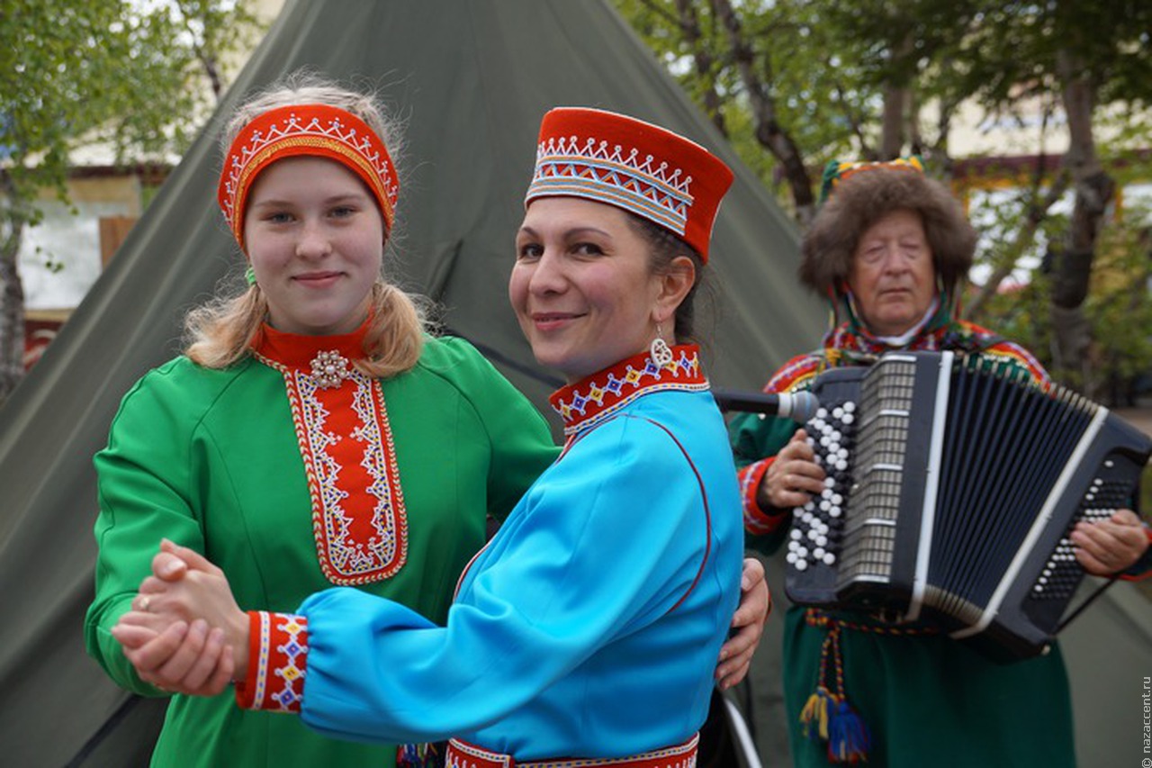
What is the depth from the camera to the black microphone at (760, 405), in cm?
260.5
